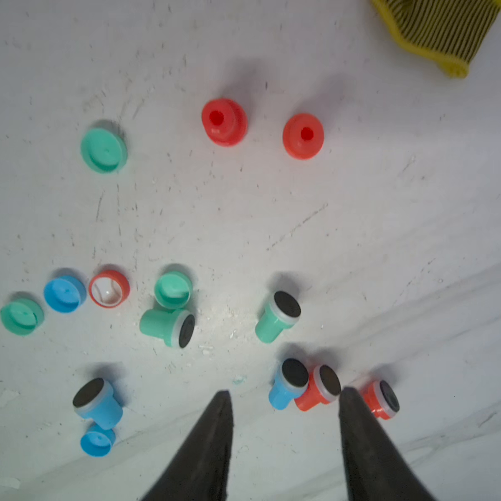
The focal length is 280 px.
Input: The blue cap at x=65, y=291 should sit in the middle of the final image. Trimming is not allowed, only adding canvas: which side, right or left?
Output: left
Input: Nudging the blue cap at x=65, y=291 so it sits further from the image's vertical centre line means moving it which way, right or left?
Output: left
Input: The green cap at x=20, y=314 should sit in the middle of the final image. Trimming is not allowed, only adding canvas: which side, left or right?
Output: left
